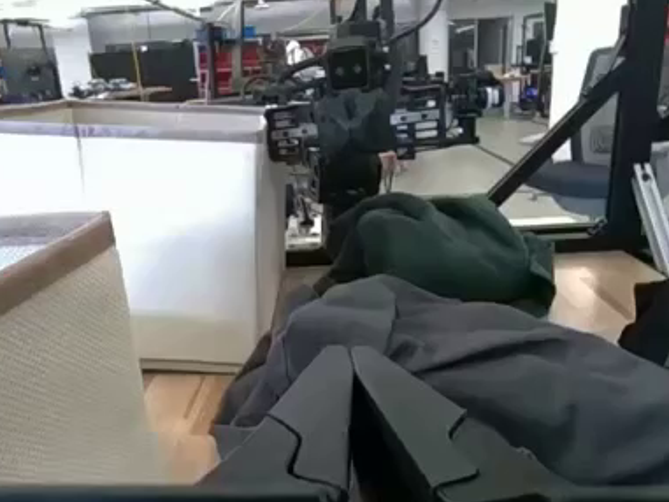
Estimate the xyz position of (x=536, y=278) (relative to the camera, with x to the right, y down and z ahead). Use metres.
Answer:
(0.208, 0.029, 0.600)

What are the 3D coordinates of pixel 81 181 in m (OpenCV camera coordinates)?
(-0.202, -0.055, 0.445)

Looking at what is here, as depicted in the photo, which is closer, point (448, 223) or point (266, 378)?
point (266, 378)

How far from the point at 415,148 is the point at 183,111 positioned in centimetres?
30.8

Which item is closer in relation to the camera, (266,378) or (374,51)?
(266,378)

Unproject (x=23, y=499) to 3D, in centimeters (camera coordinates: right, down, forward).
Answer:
(-1.9, 1.5, 3.2)

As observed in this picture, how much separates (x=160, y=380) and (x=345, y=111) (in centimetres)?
31.3

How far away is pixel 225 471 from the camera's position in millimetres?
59

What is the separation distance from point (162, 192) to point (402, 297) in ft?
0.677

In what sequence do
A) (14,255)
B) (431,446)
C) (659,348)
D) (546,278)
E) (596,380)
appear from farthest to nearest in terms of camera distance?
(546,278)
(659,348)
(596,380)
(14,255)
(431,446)

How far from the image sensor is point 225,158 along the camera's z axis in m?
0.442

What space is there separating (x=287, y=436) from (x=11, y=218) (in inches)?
6.47

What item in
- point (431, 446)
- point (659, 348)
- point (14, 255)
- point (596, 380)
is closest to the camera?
point (431, 446)

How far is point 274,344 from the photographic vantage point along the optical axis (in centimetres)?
35.0

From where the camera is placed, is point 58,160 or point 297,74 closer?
point 58,160

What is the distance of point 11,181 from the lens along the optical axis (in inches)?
17.49

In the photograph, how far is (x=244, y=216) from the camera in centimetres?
45.7

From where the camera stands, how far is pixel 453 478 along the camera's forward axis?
0.059 m

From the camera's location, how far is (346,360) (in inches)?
3.76

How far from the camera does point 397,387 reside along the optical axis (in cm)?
8.4

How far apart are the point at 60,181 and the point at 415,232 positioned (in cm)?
34.4

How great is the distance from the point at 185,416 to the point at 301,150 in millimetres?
296

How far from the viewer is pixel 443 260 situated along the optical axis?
58.6 centimetres
